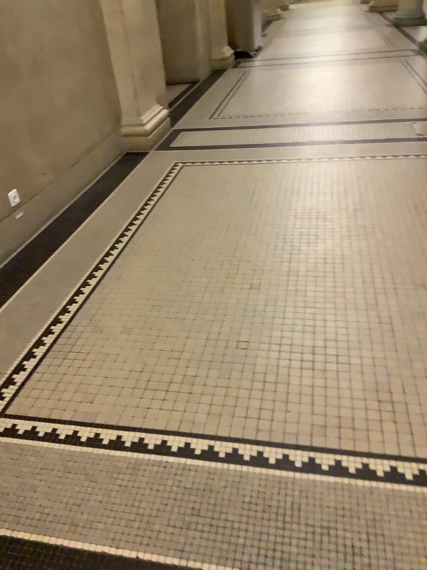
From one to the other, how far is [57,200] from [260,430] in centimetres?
233

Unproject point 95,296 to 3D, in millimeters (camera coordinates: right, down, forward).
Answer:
(-587, 87, 2363)

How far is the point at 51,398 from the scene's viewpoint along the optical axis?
1.79 metres

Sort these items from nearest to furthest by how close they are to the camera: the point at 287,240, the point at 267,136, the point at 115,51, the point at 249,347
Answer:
1. the point at 249,347
2. the point at 287,240
3. the point at 115,51
4. the point at 267,136

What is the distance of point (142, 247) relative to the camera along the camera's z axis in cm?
277

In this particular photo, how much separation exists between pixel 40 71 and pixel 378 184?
2344 millimetres

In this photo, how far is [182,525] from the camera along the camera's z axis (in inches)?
51.9

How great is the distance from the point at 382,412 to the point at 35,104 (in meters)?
2.64

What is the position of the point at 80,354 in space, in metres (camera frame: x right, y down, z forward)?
(-0.56, 0.32, 1.99)

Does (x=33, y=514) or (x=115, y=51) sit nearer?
(x=33, y=514)

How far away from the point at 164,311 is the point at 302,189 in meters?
1.61

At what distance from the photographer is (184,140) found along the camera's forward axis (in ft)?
14.9

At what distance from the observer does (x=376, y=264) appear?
2.38 meters

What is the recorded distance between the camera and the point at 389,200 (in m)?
3.02

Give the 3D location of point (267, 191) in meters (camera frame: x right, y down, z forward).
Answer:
(0.39, -0.62, 3.34)

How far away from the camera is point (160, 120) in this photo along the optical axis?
4.86m

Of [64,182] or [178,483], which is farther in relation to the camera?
[64,182]

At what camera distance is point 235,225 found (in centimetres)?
292

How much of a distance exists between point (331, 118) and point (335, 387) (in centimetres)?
371

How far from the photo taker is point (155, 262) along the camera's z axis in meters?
2.59

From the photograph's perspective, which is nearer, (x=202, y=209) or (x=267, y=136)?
(x=202, y=209)

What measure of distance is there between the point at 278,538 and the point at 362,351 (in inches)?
32.7

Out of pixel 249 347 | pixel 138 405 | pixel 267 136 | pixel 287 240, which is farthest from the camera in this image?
pixel 267 136
